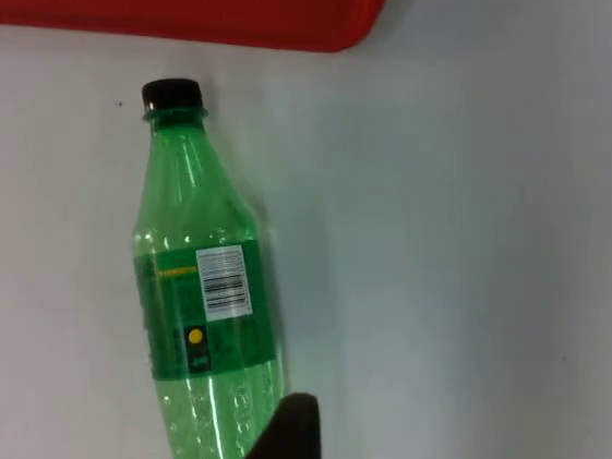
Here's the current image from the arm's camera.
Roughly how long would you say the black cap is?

That's around 2.8 centimetres.

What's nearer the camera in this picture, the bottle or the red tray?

Pretty sure it's the bottle.

